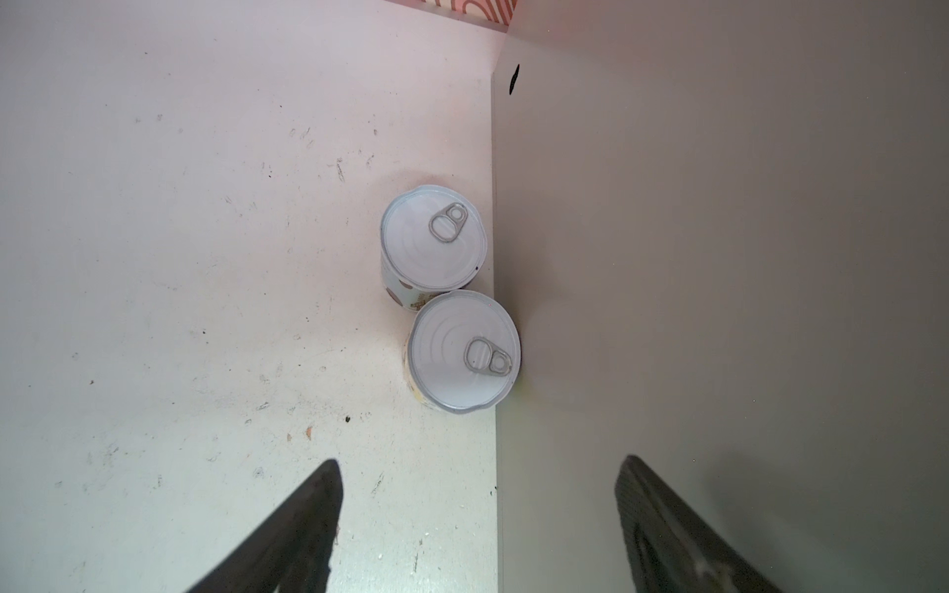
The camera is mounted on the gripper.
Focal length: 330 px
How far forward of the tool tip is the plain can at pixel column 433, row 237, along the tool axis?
16.0 cm.
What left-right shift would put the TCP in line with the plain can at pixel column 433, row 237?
Left: 2.8 cm.
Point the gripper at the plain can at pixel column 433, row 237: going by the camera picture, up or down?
Up.
